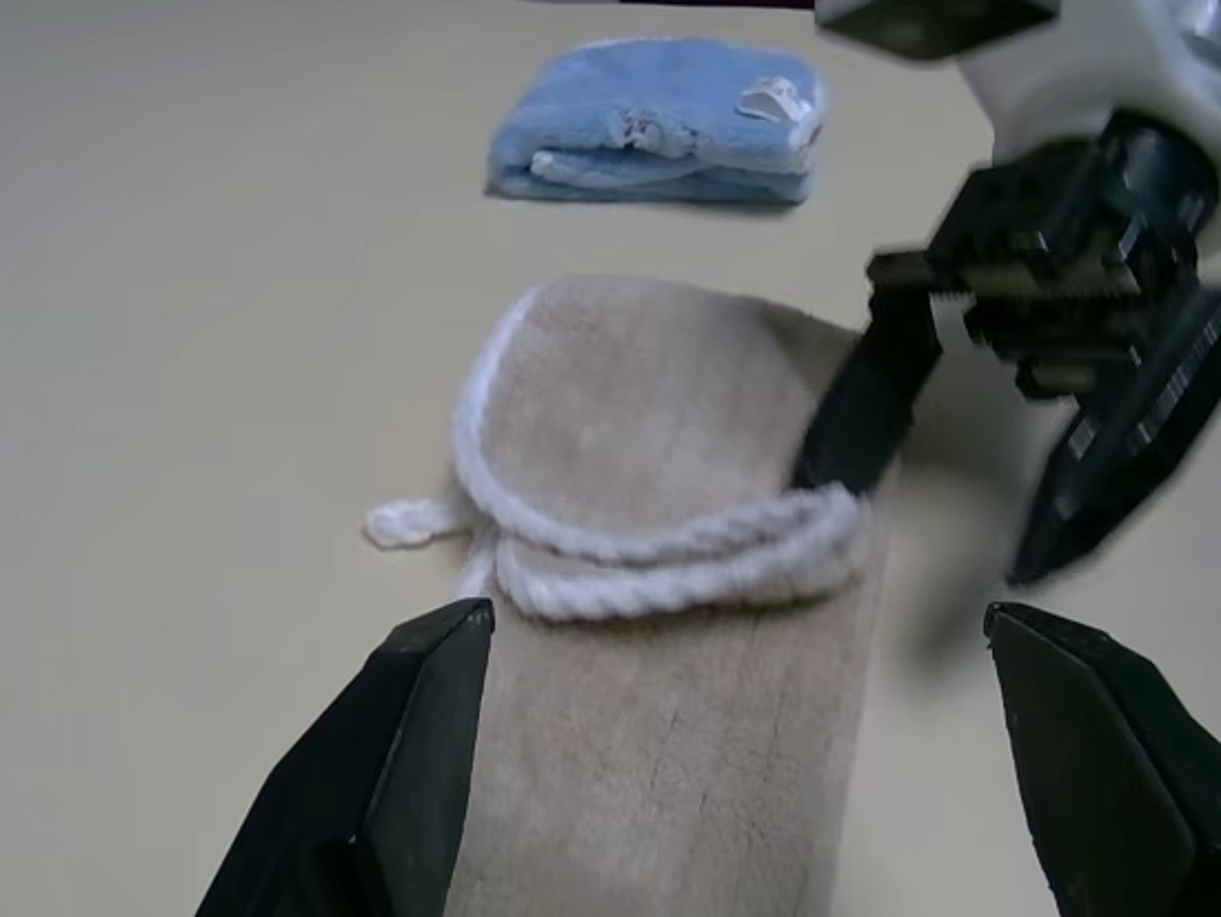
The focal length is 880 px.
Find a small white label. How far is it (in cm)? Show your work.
Location: (773, 98)
Opposite edges: (740, 99), (802, 99)
Apparent size = 802 - 740 = 62 px
Actual size ~ 3.1 cm
Distance = focal length * actual size / apparent size = 880 * 3.1 / 62 = 44.0 cm
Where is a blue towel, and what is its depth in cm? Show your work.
Location: (644, 116)
Opposite edges: (510, 116), (821, 122)
Apparent size = sqrt((821 - 510)**2 + (122 - 116)**2) = 311 px
Actual size ~ 15.8 cm
Distance = focal length * actual size / apparent size = 880 * 15.8 / 311 = 44.7 cm
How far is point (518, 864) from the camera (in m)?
0.203
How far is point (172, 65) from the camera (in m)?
0.653
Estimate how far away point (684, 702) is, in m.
0.230
